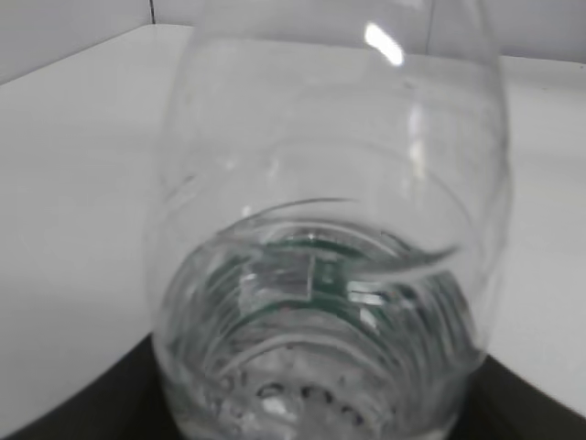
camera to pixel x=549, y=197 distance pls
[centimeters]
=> Estimated at 29.1 cm.
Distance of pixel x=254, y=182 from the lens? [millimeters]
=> Its depth is about 294 mm.
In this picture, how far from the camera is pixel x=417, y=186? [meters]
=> Maybe 0.295 m.
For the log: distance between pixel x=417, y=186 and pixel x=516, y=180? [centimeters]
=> I get 7.1 cm.
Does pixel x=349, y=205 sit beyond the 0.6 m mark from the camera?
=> No.
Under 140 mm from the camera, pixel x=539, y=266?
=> No.
